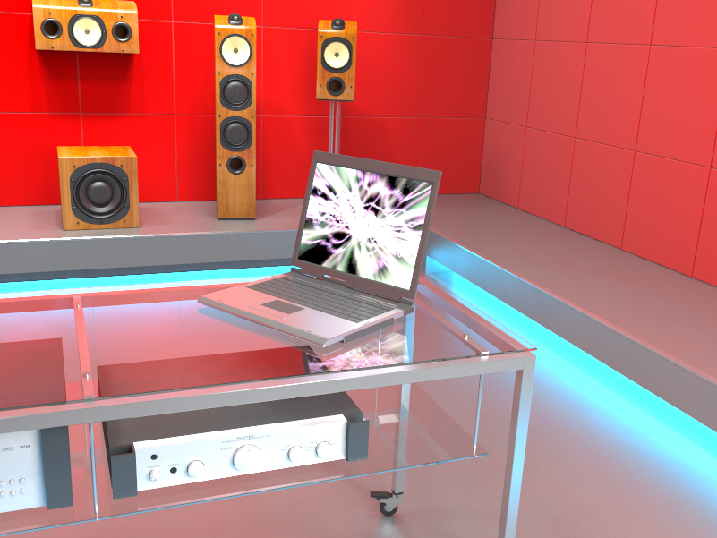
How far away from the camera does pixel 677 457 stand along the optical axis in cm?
247

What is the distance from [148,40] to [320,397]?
342cm

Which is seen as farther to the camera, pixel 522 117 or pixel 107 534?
pixel 522 117

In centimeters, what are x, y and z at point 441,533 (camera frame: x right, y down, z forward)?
(22, 69, 204)

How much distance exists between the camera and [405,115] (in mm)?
5017

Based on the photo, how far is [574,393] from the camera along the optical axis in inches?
115

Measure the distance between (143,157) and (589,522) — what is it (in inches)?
130

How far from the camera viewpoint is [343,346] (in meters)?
1.41

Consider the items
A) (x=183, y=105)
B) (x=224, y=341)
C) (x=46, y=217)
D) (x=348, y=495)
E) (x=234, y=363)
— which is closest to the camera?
(x=234, y=363)

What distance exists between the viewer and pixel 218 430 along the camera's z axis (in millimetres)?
1346

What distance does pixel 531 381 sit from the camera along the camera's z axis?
1.46m

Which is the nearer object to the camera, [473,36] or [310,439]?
[310,439]

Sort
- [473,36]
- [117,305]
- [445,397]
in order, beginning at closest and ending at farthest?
[117,305] → [445,397] → [473,36]

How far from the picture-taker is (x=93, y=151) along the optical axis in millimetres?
3994

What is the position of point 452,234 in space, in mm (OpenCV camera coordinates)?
(497, -184, 4190)

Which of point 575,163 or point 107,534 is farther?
point 575,163

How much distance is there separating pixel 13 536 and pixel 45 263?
1.99m

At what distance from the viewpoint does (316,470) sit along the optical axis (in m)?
1.41

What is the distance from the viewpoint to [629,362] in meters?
2.80

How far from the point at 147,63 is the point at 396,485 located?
3.14m

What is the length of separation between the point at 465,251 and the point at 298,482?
266cm

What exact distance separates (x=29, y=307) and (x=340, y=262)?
621 millimetres

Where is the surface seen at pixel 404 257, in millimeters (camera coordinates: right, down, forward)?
(92, -23, 1602)
